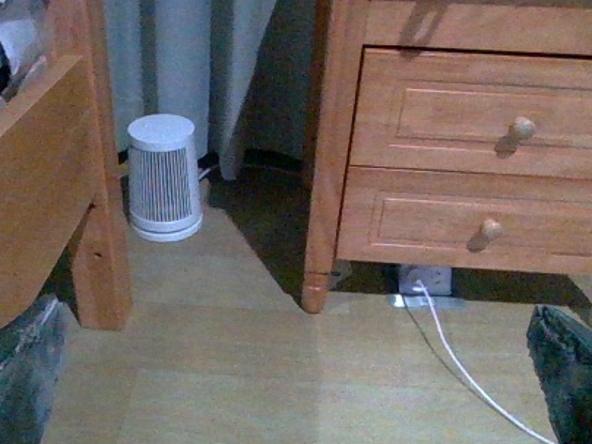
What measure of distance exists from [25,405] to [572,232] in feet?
2.68

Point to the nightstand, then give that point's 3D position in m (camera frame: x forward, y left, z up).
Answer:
(507,132), at (0.709, -0.249, 0.107)

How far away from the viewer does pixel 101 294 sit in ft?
2.50

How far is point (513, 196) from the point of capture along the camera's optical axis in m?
0.76

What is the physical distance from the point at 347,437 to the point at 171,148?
50.7cm

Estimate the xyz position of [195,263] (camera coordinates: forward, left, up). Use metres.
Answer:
(0.972, 0.170, -0.069)

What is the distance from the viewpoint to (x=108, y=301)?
0.77 m

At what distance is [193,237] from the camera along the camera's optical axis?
1032 mm

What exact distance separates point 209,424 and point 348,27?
502mm

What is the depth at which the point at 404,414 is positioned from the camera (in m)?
0.76

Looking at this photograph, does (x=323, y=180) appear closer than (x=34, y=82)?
No

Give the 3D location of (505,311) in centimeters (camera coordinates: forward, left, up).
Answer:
(92.2, -31.5, -13.6)

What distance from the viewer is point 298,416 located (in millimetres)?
747

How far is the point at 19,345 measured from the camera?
8.3cm

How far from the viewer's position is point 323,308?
2.973 feet

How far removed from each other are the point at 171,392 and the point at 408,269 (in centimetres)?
42.1

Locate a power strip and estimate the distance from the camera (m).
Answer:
[420,278], 0.949 m

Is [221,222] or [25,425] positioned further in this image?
[221,222]

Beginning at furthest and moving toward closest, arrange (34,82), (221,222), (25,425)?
1. (221,222)
2. (34,82)
3. (25,425)
